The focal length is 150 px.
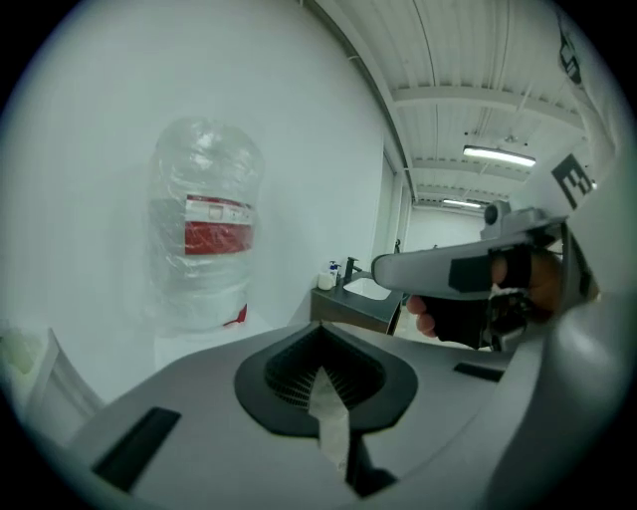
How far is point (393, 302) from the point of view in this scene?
824mm

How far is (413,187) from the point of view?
141.25 inches

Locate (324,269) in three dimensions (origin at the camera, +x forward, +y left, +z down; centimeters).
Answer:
(99.5, -3.4, 9.9)

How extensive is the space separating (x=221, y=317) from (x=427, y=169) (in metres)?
3.757

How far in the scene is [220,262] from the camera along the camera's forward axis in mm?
246

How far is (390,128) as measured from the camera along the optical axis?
1.705 metres

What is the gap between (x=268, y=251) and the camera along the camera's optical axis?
2.029ft

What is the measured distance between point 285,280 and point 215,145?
623 mm

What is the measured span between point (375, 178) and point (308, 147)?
41.66 inches

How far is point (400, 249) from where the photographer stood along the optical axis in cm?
388.0

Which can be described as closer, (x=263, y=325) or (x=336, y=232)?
(x=263, y=325)

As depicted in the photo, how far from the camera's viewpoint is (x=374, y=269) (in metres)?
0.114

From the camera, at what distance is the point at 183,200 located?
0.595ft

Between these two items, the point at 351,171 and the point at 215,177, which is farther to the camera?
the point at 351,171

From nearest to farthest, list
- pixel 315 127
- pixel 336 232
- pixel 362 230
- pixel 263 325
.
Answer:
1. pixel 263 325
2. pixel 315 127
3. pixel 336 232
4. pixel 362 230

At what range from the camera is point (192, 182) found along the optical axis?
18.5 centimetres

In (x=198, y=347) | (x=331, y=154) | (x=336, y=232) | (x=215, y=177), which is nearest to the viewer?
(x=215, y=177)

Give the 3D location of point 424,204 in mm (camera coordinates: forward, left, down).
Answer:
(4434, -3600, -1723)

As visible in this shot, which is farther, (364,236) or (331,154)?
(364,236)

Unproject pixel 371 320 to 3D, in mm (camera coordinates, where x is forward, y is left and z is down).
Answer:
(692, -258, 327)

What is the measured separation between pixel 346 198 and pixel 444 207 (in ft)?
16.443

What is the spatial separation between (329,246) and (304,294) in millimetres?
352

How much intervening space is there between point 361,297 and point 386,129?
7.040 ft
